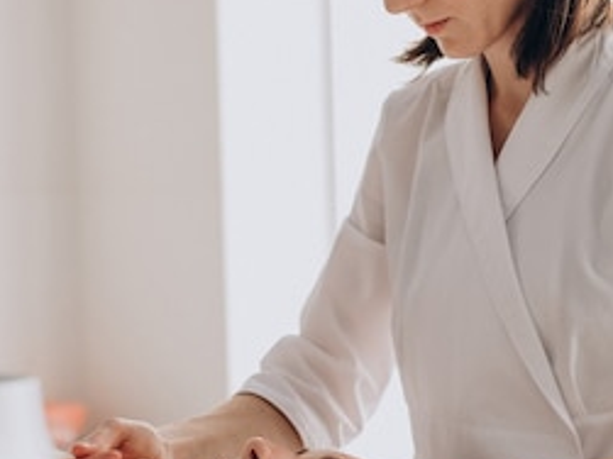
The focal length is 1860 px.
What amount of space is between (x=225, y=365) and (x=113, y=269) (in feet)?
1.44

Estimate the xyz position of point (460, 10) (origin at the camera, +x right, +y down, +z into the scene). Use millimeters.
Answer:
(141, -201, 1701)

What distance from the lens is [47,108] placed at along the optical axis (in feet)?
11.5

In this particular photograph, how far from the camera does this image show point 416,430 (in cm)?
185

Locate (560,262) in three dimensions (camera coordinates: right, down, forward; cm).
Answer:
(23, 3, 169)

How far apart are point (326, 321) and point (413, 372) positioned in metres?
0.17

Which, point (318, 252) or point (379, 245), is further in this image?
point (318, 252)

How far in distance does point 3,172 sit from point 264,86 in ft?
2.01

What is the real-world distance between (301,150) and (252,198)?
0.42 feet

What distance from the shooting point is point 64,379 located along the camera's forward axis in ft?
11.6

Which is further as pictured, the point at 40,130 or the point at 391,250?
the point at 40,130

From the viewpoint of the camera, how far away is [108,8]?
3400 millimetres

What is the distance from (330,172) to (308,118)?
10 cm

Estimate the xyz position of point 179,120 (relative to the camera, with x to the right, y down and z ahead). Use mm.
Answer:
(-215, -185, 3190)

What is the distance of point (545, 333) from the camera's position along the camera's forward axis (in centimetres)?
169

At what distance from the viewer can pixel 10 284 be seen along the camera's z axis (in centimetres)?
348

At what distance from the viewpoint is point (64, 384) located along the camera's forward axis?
3.54 m

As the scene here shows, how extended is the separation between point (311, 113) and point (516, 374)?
4.98 ft

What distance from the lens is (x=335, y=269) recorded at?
1.97 metres

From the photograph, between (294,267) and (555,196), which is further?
(294,267)

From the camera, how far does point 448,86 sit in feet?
6.24
